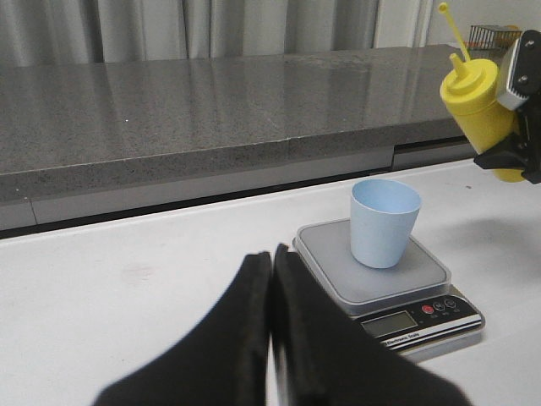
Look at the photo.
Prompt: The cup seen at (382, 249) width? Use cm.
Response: approx. 6.7 centimeters

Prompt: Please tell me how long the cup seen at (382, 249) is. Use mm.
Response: approx. 101 millimeters

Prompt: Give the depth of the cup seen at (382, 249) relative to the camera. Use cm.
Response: approx. 45.2 centimeters

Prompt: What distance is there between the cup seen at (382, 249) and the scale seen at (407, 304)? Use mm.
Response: approx. 64 millimeters

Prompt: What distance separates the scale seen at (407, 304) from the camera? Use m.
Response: approx. 0.447 meters

